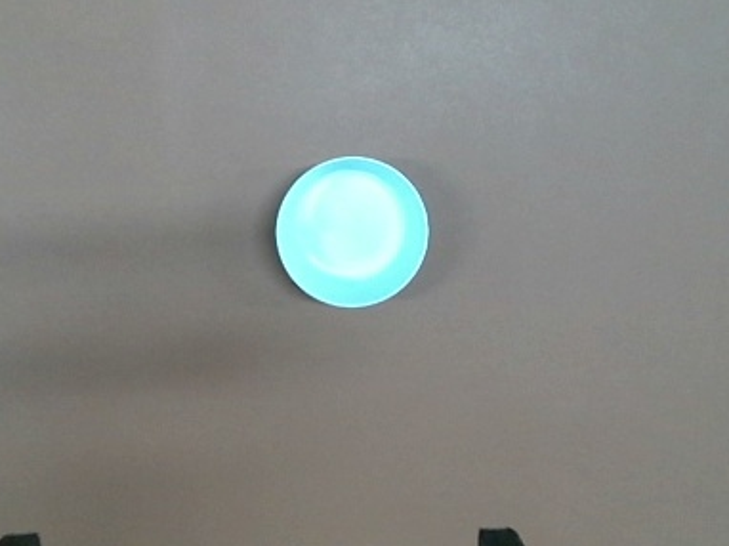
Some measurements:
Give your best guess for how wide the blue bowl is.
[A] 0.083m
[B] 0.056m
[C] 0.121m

C

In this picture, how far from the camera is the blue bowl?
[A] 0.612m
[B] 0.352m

A

